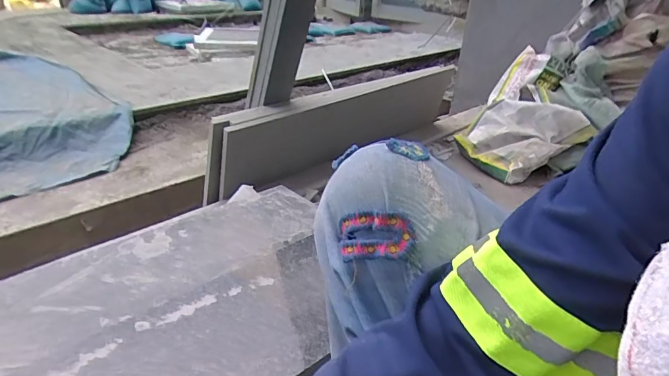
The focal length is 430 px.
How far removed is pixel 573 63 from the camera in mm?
1475

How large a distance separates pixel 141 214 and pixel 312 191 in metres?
0.531

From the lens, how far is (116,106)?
64.04 inches

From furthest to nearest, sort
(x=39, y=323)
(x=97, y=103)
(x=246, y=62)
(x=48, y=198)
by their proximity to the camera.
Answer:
(x=246, y=62) > (x=97, y=103) > (x=48, y=198) > (x=39, y=323)

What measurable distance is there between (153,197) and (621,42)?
5.099 feet

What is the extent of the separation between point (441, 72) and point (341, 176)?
53.49 inches

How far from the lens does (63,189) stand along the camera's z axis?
1.325 meters

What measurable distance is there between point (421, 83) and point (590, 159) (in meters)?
1.339

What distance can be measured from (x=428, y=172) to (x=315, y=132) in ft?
3.212

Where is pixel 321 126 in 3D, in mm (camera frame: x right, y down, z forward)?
(-38, -186, 1292)

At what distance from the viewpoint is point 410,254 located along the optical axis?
326 millimetres

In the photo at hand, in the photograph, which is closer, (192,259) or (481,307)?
(481,307)

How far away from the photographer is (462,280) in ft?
0.861

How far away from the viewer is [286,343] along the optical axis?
504mm

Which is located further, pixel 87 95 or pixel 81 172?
pixel 87 95

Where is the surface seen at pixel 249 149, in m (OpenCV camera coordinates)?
(-0.235, -0.105, 1.189)

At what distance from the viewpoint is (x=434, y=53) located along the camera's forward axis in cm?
265.8

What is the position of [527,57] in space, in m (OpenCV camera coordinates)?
(0.680, -0.460, 1.515)

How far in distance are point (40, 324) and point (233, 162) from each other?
2.397ft

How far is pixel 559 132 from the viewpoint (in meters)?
1.369

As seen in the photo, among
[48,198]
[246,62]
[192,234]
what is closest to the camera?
[192,234]

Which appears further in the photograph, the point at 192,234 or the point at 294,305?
the point at 192,234

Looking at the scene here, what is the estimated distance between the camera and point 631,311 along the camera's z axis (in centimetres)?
20.1
